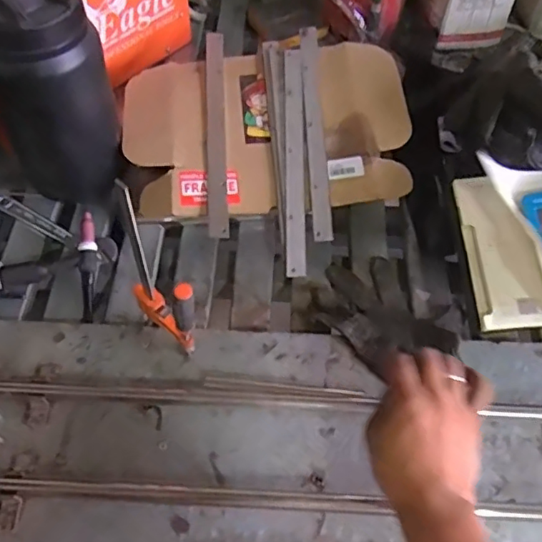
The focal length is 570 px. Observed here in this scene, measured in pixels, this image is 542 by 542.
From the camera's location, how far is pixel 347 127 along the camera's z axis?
76.7 cm

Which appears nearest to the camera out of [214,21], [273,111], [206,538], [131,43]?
[206,538]

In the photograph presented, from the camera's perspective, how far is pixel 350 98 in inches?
30.84

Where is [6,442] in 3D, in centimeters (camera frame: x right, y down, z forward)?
(-27.7, 18.0, 59.8)

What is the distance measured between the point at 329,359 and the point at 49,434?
0.32 metres

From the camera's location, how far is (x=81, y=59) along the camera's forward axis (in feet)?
2.08

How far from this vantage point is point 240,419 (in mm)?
612

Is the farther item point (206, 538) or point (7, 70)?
point (7, 70)

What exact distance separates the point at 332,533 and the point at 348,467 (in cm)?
6.7

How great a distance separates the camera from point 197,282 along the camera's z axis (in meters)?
0.73

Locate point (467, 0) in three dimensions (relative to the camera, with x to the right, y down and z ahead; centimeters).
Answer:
(30.3, -41.6, 87.9)

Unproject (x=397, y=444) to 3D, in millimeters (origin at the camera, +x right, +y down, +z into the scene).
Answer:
(104, 142, 467)

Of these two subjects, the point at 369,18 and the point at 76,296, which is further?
the point at 369,18

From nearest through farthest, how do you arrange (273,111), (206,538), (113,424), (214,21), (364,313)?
(206,538), (113,424), (364,313), (273,111), (214,21)

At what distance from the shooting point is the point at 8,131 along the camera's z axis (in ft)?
2.42

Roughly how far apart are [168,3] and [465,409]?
72.7 cm

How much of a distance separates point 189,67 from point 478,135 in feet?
1.32

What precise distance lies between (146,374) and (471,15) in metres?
0.74

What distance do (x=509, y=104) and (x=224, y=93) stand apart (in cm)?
36.9

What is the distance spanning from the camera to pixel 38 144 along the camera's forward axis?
72.2 centimetres

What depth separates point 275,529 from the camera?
561mm

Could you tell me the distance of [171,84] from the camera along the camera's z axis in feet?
2.64
